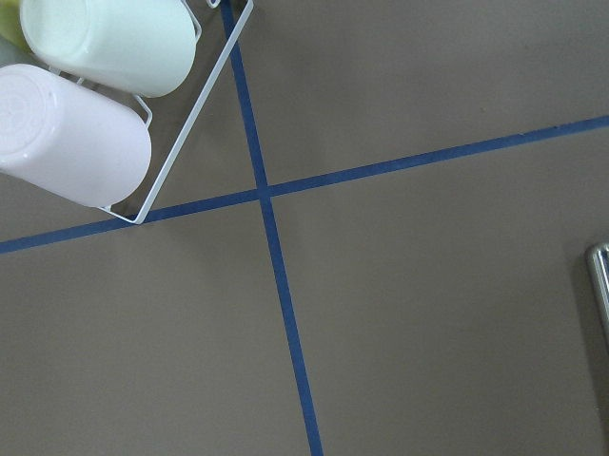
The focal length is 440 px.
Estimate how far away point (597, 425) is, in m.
0.372
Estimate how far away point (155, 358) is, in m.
0.378
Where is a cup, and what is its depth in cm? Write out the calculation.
Position in the image: (70, 142)
Opposite edges: (45, 188), (86, 88)
Size in the image = sqrt((86 - 45)**2 + (188 - 88)**2) = 108 px
Physical size ~ 6.3 cm
Distance = focal length * physical size / size in the image = 440 * 6.3 / 108 = 25.7 cm
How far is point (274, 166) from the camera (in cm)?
39.0
